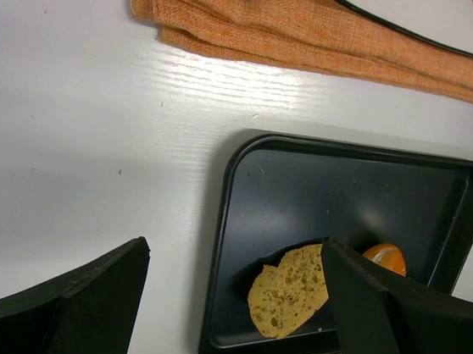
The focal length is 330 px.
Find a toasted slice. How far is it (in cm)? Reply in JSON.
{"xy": [288, 292], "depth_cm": 31.1}
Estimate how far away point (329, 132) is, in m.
0.300
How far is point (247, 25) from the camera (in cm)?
22.7
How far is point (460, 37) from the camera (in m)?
0.292
